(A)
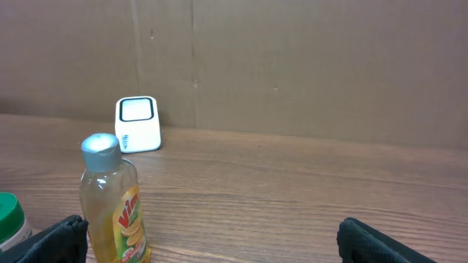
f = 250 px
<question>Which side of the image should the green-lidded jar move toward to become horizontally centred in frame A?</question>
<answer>right</answer>
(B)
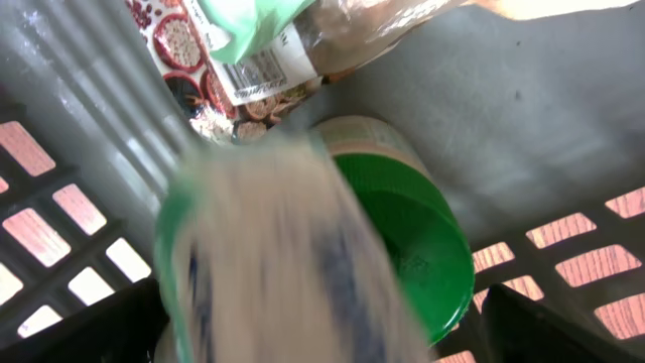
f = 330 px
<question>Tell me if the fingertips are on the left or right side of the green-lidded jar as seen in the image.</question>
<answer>left</answer>
